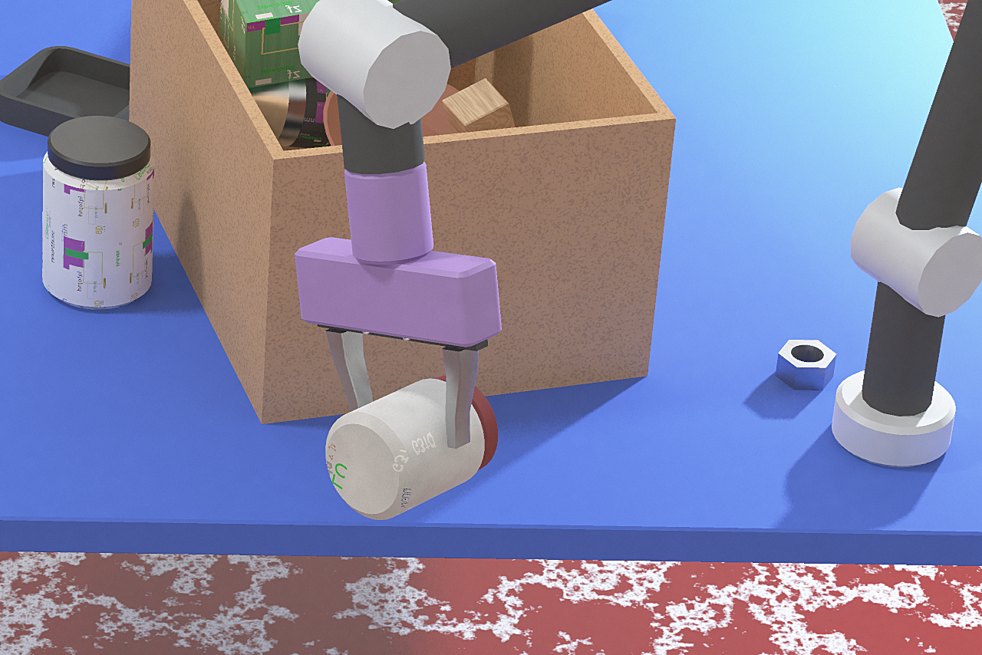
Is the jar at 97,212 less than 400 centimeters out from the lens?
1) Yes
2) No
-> 1)
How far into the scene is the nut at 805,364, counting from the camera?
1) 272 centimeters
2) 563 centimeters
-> 1)
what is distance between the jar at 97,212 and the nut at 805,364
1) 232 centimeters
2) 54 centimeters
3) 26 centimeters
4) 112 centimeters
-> 2)
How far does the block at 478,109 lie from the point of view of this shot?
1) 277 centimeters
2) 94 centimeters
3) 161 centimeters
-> 1)
